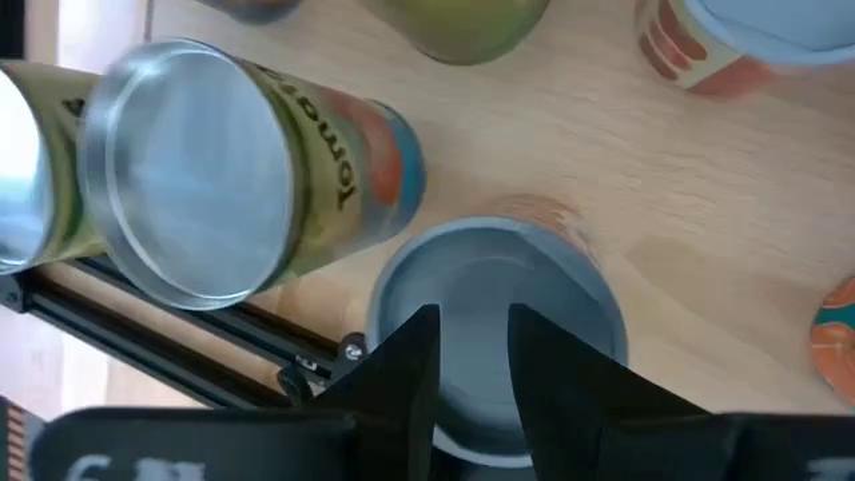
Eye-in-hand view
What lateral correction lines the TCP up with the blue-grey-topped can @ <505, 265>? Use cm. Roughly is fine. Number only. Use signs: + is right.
1
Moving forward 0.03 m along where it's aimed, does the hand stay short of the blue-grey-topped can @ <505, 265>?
No.
